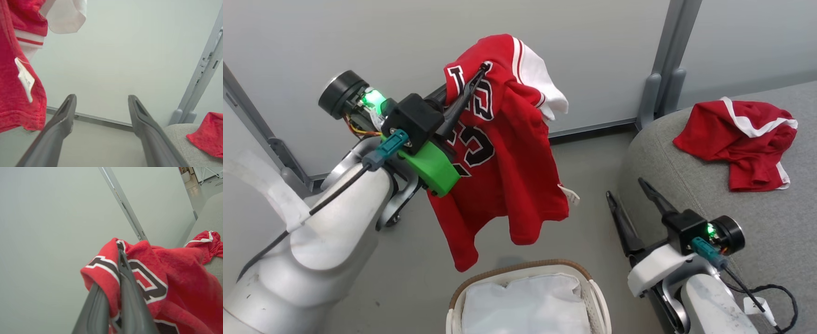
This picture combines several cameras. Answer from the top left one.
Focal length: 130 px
The z-distance from the camera to the point at (191,81) is 63 cm.
The extra depth of the point at (115,156) over the point at (131,22) is 8 cm.
The camera depth at the point at (201,110) is 68 cm.
The range from the camera to the point at (105,53) is 62 cm.
The straight-line distance between the point at (201,110) and the point at (105,53) is 56 cm.
